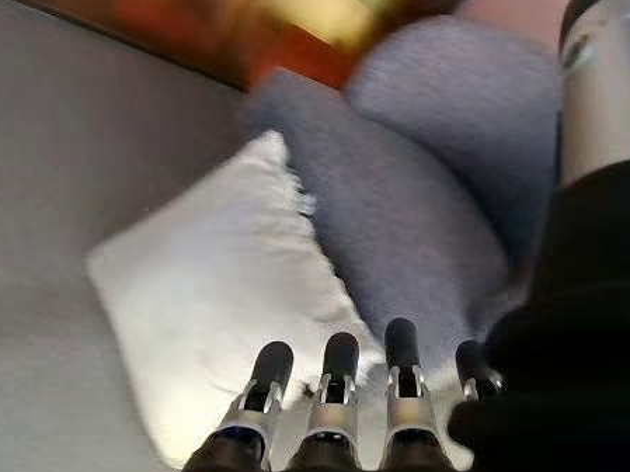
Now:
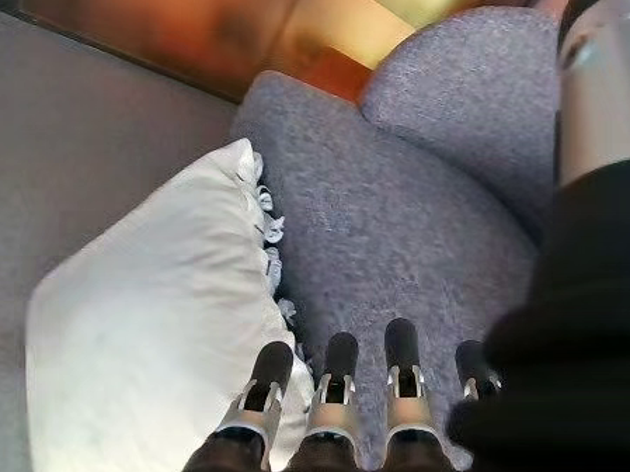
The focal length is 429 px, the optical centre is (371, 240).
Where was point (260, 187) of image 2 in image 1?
[290, 170]
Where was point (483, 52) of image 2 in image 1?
[442, 54]
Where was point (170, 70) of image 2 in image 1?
[136, 42]
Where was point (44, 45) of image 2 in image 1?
[16, 19]
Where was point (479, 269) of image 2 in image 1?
[445, 227]
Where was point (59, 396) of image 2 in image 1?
[160, 338]
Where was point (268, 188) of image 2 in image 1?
[297, 172]
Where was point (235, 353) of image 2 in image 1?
[306, 295]
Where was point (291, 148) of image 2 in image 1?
[309, 137]
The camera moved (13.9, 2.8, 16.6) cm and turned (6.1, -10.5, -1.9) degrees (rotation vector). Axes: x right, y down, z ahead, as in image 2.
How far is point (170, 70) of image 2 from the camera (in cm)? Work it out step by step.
Same point in image 1: (136, 42)
Lens distortion: small
With the camera's turn undone = (136, 42) rotated by (-6.1, 10.5, 1.9) degrees = (242, 102)
Shift in x = 242 − 170 = 72 px
Pixels from centre = 242 − 371 = -129 px
Depth = (focal length × move right − pixels from centre × move ahead) ÷ shift = (429 × 13.9 − (-129) × 16.6) ÷ 72 = (5963.1 − (-2141.4)) ÷ 72 = 8104.5 ÷ 72 = 112.6 cm
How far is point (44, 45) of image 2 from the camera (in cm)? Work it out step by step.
Same point in image 1: (16, 19)
Lens distortion: small
With the camera's turn undone = (16, 19) rotated by (-6.1, 10.5, 1.9) degrees = (149, 87)
Shift in x = 149 − 44 = 105 px
Pixels from centre = 149 − 371 = -222 px
Depth = (focal length × move right − pixels from centre × move ahead) ÷ shift = (429 × 13.9 − (-222) × 16.6) ÷ 105 = (5963.1 − (-3685.2)) ÷ 105 = 9648.3 ÷ 105 = 91.9 cm
